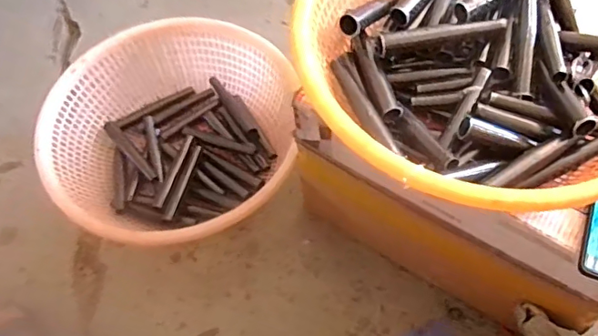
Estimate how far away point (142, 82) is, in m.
0.827
